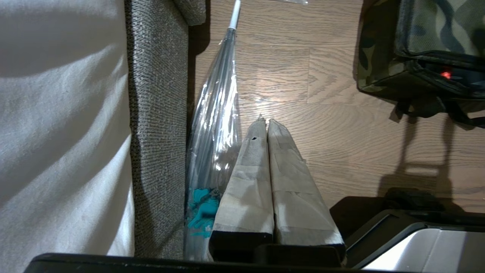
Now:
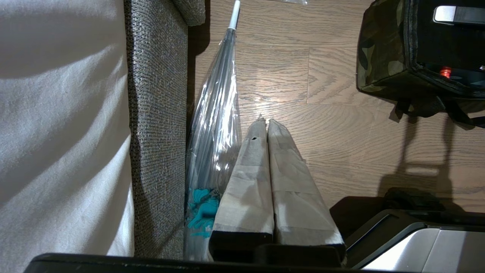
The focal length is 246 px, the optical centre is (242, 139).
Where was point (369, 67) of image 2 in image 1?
[369, 67]
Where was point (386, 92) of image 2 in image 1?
[386, 92]
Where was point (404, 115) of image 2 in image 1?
[404, 115]
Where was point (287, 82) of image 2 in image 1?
[287, 81]
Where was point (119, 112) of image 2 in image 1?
[119, 111]
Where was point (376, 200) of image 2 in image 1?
[376, 200]
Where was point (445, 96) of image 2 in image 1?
[445, 97]
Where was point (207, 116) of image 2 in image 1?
[208, 116]
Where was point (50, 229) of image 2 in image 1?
[50, 228]
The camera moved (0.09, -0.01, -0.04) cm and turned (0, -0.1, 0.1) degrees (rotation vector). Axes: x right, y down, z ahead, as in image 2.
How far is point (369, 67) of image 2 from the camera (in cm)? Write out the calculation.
Match in image 1: (369, 67)
Lens distortion: small
Corrected for the turn = (369, 67) rotated by (0, 0.1, -0.1) degrees = (369, 67)
Disparity in x = 369 - 369 = 0 px, too small to triangulate
Depth by eye ≈ 50.4 cm
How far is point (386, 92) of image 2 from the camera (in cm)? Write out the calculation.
Match in image 1: (386, 92)
Lens distortion: small
Corrected for the turn = (386, 92) rotated by (0, 0.1, -0.1) degrees = (386, 92)
Disparity in x = 386 - 386 = 0 px, too small to triangulate
Depth by eye ≈ 52.6 cm
